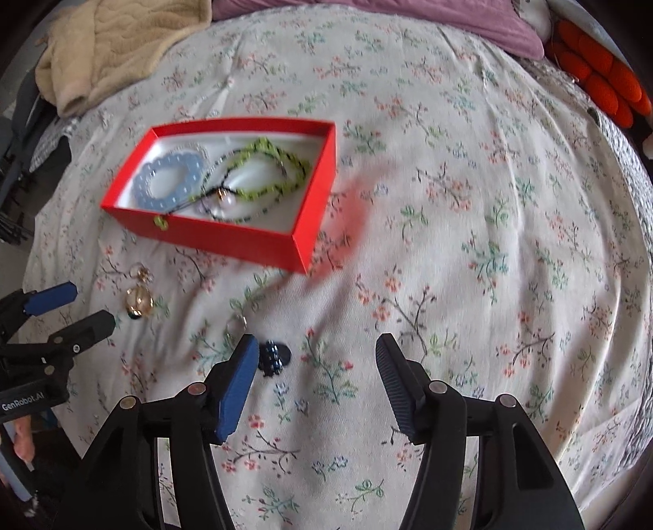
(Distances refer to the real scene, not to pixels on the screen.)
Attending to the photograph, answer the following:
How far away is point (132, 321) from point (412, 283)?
0.765 ft

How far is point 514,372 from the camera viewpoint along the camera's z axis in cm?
13.6

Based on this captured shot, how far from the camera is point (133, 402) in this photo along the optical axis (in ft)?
0.196

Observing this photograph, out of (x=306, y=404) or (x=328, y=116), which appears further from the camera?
(x=328, y=116)

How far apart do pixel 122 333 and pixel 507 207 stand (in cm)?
36.7

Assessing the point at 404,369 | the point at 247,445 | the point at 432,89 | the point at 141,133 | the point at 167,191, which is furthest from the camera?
the point at 141,133

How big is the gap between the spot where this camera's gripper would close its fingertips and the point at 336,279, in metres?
0.053

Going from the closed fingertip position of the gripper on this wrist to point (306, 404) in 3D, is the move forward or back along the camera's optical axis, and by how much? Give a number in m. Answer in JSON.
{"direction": "forward", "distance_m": 0.020}

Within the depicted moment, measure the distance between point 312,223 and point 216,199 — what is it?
0.222ft

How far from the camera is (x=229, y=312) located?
173mm

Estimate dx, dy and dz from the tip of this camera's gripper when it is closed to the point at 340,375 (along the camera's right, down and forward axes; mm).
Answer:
(12, 28, 24)

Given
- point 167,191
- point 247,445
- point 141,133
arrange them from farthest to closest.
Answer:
point 141,133 → point 167,191 → point 247,445

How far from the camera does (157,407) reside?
0.064 meters

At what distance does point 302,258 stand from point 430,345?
10.2 centimetres

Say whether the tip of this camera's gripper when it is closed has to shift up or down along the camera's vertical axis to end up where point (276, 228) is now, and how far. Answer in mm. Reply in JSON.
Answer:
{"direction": "up", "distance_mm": 64}

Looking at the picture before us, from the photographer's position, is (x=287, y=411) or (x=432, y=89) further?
(x=432, y=89)

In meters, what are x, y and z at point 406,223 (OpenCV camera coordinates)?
(0.064, -0.039, 0.176)

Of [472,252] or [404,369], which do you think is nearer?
[404,369]

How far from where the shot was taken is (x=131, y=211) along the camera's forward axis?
0.457ft

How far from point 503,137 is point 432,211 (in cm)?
16.0

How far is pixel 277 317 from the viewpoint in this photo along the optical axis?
0.553 ft

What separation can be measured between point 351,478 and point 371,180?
226 millimetres

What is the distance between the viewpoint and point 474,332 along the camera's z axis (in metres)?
0.152

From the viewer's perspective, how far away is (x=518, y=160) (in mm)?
186

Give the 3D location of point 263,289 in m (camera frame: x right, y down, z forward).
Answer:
(-0.041, 0.010, 0.176)

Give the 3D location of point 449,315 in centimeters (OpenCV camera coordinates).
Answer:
(9.0, 2.7, 15.6)

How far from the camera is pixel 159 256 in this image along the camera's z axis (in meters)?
0.190
